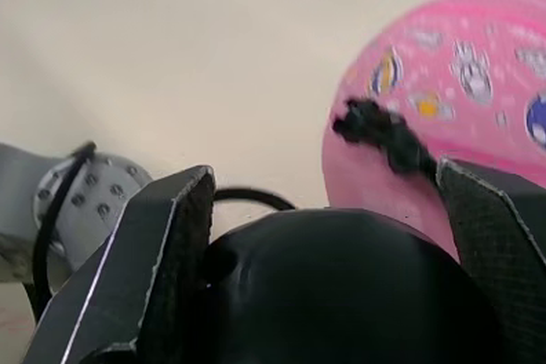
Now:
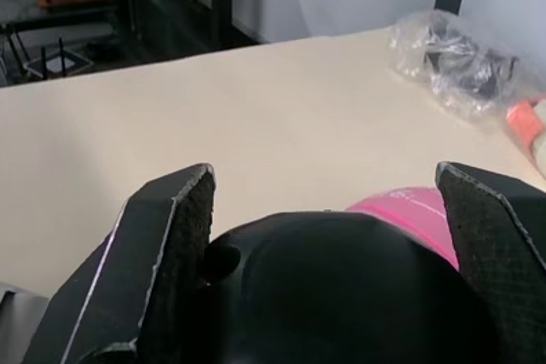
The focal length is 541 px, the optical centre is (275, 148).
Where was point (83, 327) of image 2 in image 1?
on the gripper
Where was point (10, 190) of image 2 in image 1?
out of view
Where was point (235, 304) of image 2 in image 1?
on the gripper
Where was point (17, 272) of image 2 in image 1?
out of view
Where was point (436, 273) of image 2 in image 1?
on the gripper
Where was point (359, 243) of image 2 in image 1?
on the gripper
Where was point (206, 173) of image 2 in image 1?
on the gripper
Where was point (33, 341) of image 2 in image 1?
on the gripper
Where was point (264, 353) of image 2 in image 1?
on the gripper
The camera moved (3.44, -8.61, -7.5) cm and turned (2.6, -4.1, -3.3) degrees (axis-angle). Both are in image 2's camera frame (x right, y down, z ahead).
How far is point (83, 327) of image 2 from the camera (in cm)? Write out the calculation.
Same point in image 1: it moves with the camera, so can't triangulate
Depth ≈ 5.9 cm
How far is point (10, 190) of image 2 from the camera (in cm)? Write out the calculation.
Same point in image 1: out of view, so can't triangulate
Depth ≈ 57.4 cm
